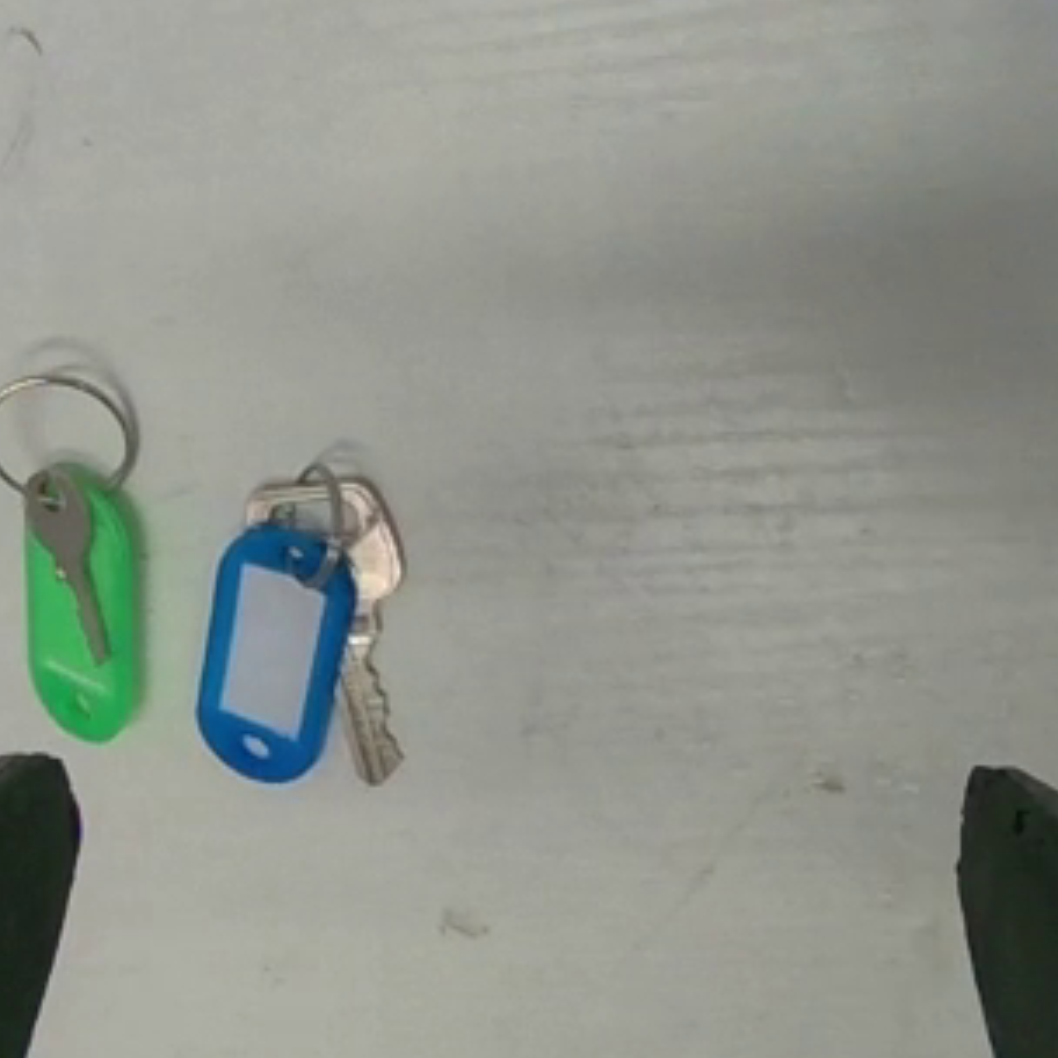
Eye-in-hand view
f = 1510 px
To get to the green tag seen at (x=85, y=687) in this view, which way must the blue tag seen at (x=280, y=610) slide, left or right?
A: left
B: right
A
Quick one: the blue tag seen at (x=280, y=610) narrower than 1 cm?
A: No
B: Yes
A
